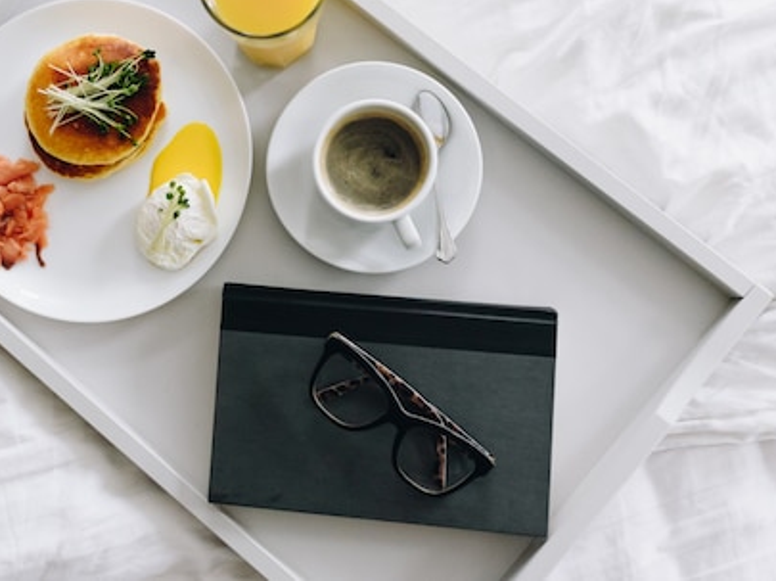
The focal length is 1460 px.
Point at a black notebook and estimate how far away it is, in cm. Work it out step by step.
Position in the image: (359, 464)
Edges: (217, 395), (550, 418)
Span in pixels = sqrt((550 - 217)^2 + (418 - 395)^2) = 334 px
True span ≈ 21.8 cm
Distance = focal length * true span / span in pixels = 1460 * 21.8 / 334 = 95.3 cm
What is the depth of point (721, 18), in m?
1.079
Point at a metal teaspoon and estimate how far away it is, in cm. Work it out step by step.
Position in the image: (439, 137)
Edges: (430, 91), (447, 263)
Span in pixels = sqrt((447 - 430)^2 + (263 - 91)^2) = 173 px
True span ≈ 11.5 cm
Distance = focal length * true span / span in pixels = 1460 * 11.5 / 173 = 97.1 cm
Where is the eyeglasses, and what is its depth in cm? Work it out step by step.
Position in the image: (401, 407)
Edges: (320, 357), (472, 480)
Span in pixels = sqrt((472 - 320)^2 + (480 - 357)^2) = 196 px
True span ≈ 12.7 cm
Distance = focal length * true span / span in pixels = 1460 * 12.7 / 196 = 94.6 cm
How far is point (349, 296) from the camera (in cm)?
96.8
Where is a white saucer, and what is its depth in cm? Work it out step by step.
Position in the image: (326, 219)
Edges: (267, 165), (481, 175)
Span in pixels = sqrt((481 - 267)^2 + (175 - 165)^2) = 214 px
True span ≈ 14.3 cm
Distance = focal length * true span / span in pixels = 1460 * 14.3 / 214 = 97.6 cm
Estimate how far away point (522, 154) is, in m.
0.989
